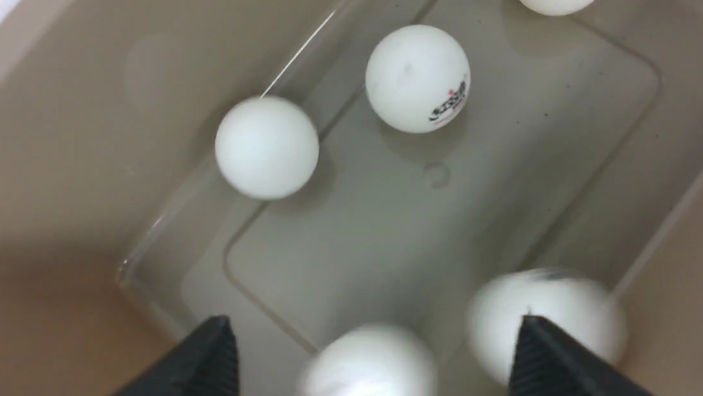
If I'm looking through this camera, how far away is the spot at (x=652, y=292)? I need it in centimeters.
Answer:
I'd estimate 19.0 cm.
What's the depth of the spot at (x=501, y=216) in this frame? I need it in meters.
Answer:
Roughly 0.224 m.
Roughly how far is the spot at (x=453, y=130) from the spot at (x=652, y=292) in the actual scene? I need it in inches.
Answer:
Looks like 3.7 in.
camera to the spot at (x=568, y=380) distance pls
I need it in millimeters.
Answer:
I'd say 90 mm.
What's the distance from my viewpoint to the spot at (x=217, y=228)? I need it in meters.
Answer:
0.246 m, roughly.
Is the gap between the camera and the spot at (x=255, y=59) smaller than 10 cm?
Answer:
No
